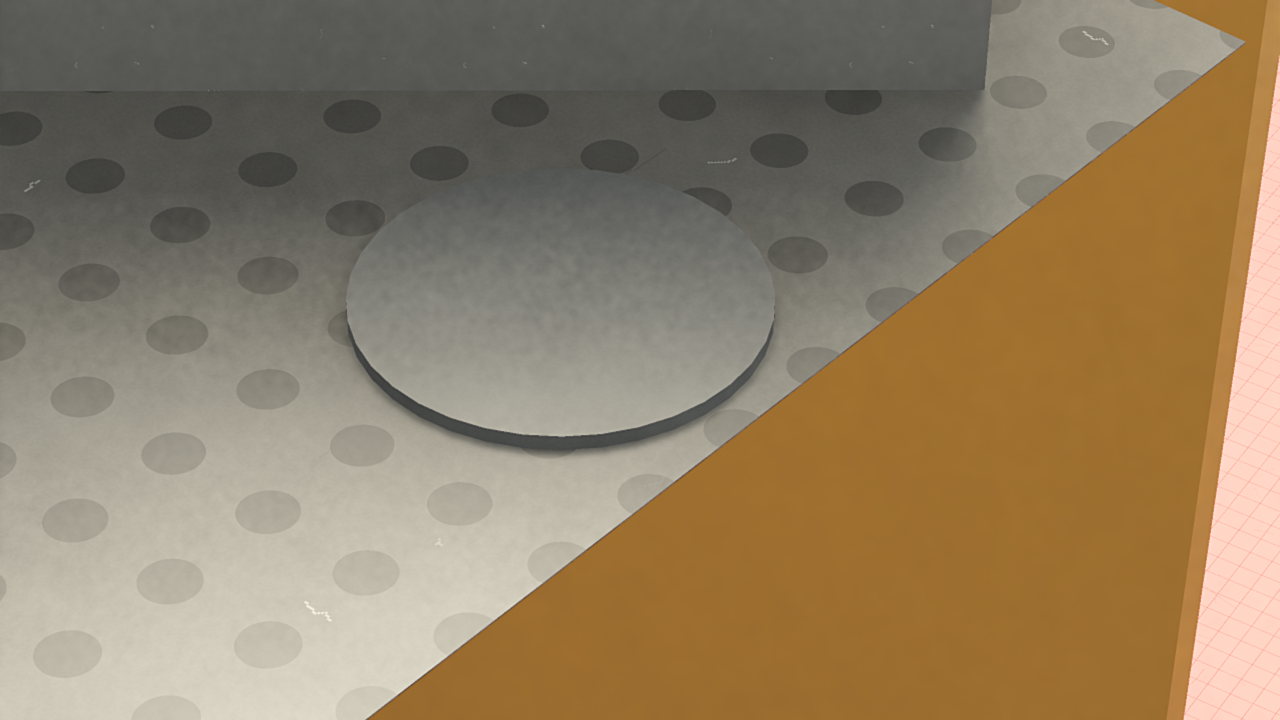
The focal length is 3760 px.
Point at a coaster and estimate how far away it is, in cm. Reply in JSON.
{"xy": [560, 308], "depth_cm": 87.8}
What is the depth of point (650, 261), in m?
0.89
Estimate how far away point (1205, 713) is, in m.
2.11
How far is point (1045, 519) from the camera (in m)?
1.56
